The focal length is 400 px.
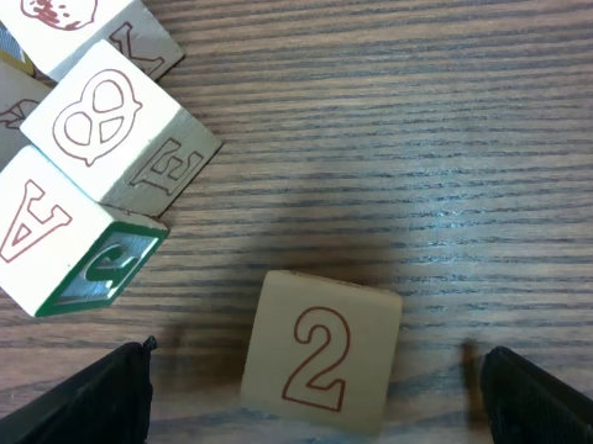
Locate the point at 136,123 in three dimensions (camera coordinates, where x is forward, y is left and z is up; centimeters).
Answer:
(9.7, 3.7, 2.3)

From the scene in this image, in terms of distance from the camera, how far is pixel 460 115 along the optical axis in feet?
0.375

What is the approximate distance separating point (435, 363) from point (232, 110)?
0.313 ft

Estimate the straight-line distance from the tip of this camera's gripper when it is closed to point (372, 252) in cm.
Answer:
3.6

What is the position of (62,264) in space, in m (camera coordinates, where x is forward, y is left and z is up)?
(0.096, 0.054, -0.010)

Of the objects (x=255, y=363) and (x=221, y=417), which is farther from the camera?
(x=221, y=417)

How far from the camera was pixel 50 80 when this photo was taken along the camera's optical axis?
137 millimetres

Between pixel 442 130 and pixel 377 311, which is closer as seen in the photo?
pixel 377 311

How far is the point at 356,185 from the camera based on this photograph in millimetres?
117

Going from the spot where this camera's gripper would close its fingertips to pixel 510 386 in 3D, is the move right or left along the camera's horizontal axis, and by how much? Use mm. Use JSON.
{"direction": "right", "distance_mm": 38}

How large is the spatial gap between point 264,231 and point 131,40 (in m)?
0.064

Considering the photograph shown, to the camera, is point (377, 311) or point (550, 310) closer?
point (377, 311)

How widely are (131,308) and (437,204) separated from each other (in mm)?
96

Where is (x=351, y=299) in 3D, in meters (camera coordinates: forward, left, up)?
(0.084, -0.012, -0.016)

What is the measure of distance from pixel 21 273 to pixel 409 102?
11.0 centimetres

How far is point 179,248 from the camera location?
0.124 meters

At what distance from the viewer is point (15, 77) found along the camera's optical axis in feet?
0.361

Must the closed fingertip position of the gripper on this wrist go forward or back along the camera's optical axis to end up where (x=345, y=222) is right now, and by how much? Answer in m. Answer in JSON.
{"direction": "forward", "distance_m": 0.022}

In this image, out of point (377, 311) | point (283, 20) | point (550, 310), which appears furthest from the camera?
point (283, 20)

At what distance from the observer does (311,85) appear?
0.123 meters

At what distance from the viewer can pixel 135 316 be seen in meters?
0.124

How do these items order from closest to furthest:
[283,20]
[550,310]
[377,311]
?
[377,311]
[550,310]
[283,20]

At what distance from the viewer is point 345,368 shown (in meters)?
0.082

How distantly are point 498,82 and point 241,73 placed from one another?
78 millimetres

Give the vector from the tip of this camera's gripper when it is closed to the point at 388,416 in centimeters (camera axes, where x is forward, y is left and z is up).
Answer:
(1.4, -1.8, -1.9)

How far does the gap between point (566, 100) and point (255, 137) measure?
0.303ft

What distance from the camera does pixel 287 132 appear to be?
122mm
